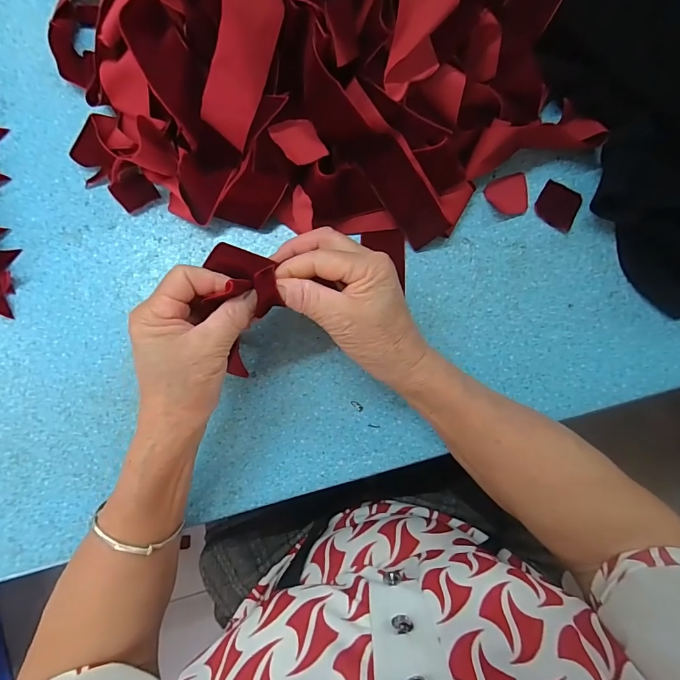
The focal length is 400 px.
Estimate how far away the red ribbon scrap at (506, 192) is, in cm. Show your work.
Opposite edges: (484, 194), (528, 194)
Physical size: about 3.7 cm
Size in pixels = 528 - 484 = 44 px
Depth = focal length * physical size / size in pixels = 400 * 3.7 / 44 = 33.6 cm
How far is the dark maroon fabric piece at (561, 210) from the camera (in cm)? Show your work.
Opposite edges: (538, 196), (576, 216)
Physical size: about 3.6 cm
Size in pixels = sqrt((576 - 538)^2 + (216 - 196)^2) = 43 px
Depth = focal length * physical size / size in pixels = 400 * 3.6 / 43 = 33.5 cm
